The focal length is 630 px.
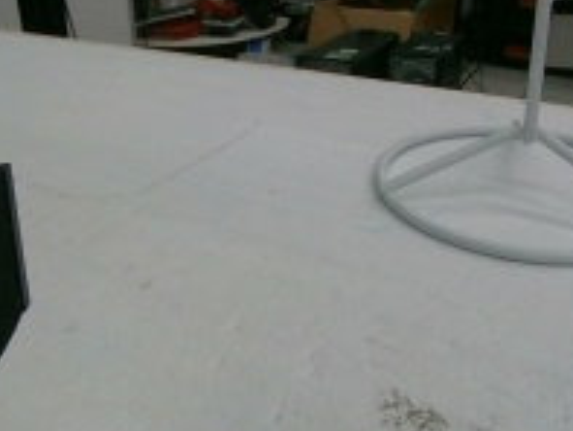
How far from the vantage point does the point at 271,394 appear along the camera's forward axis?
0.620 feet

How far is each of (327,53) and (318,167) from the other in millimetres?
1462

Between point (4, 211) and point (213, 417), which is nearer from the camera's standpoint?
point (4, 211)

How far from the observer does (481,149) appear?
335 mm

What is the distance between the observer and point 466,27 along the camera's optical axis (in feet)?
9.29

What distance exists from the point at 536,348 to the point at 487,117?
212 mm

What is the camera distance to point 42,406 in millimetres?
186

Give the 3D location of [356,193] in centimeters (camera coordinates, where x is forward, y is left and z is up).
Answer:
(30.2, -3.3, 1.1)

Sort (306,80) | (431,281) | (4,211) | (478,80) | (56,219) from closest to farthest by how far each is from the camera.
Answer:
(4,211) < (431,281) < (56,219) < (306,80) < (478,80)

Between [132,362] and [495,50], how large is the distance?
290.2cm

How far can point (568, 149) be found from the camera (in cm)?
31.1

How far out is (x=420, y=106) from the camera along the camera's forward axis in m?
0.41

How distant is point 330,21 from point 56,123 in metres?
2.50

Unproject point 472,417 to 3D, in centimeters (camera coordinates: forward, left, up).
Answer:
(18.1, -5.1, -5.5)

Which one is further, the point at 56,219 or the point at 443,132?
the point at 443,132

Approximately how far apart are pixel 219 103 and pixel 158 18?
2821mm

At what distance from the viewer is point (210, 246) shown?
262 millimetres

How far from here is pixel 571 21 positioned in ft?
5.66

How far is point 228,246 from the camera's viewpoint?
10.29 inches

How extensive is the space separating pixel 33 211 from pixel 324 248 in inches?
5.45

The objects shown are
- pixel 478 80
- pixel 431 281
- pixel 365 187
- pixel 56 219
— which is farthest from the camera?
pixel 478 80

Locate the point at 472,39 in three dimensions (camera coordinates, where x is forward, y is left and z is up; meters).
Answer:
(2.830, -0.837, 0.795)

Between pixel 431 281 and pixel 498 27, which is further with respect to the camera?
pixel 498 27
